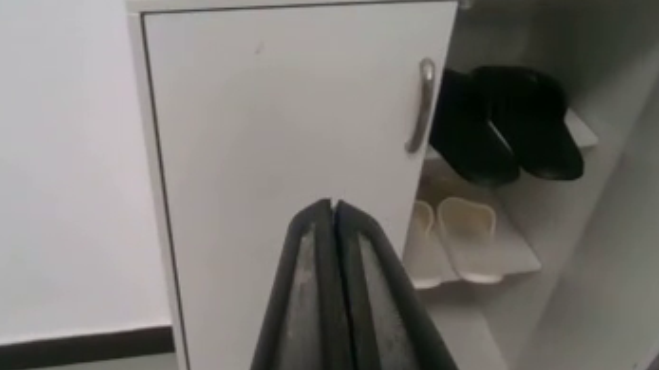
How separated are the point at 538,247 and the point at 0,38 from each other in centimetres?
77.5

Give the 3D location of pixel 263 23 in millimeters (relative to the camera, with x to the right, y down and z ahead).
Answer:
(-52, -124, 496)

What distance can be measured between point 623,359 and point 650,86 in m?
0.331

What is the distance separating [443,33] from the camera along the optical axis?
544 mm

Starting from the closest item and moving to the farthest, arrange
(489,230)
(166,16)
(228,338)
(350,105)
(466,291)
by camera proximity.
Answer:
(166,16), (350,105), (228,338), (489,230), (466,291)

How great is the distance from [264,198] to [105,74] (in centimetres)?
34.4

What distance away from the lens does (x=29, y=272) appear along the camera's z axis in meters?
0.972

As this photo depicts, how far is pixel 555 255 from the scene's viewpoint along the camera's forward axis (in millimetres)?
891

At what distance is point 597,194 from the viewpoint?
2.606 feet

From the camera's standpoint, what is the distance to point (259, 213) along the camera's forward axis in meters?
0.613

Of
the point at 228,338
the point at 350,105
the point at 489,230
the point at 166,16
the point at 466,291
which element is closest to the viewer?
the point at 166,16

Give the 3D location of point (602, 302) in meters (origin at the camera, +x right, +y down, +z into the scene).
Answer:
(0.345, 0.150, 0.806)

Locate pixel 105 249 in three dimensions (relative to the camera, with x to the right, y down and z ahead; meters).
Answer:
(-0.360, 0.103, 0.982)

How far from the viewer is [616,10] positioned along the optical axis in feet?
2.446

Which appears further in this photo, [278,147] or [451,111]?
[451,111]

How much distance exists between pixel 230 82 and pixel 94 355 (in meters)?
0.802

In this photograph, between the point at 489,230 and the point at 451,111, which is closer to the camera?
the point at 451,111

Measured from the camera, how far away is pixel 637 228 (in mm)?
741

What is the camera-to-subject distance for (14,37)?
75.2cm

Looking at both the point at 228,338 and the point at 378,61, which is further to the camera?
the point at 228,338

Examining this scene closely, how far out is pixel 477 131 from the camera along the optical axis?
0.754 m

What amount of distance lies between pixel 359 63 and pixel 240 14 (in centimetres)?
11.2

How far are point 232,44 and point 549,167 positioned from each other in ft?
1.290
